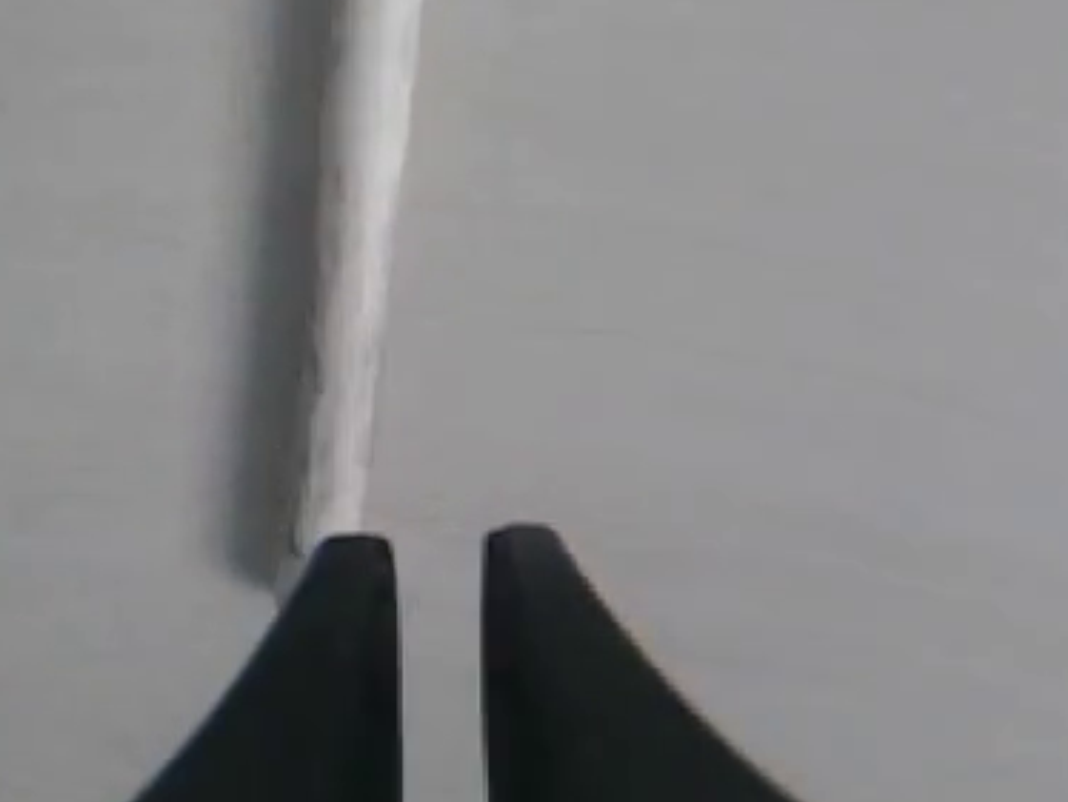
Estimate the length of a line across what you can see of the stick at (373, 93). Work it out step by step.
True size: about 1.4 cm
Edge pixels: (327, 89), (409, 97)
Size in the image = sqrt((409 - 327)^2 + (97 - 89)^2) = 82 px
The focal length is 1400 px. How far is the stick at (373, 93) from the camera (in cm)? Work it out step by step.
Distance = focal length * true size / size in the image = 1400 * 1.4 / 82 = 23.9 cm
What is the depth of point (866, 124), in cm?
23.3
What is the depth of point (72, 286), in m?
0.25
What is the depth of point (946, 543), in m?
0.25
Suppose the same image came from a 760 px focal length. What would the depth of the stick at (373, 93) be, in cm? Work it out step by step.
Distance = focal length * true size / size in the image = 760 * 1.4 / 82 = 13.0 cm
